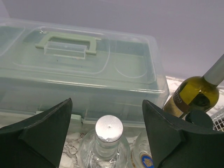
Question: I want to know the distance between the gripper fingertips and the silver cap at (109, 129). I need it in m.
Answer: 0.030

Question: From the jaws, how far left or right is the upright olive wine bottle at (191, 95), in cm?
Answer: 16.0 to the right

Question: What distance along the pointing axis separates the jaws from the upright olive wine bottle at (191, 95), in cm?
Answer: 7.7

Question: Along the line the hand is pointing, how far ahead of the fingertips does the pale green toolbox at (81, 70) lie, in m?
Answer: 0.098

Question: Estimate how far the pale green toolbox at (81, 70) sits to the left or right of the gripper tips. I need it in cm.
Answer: 5.1 to the left

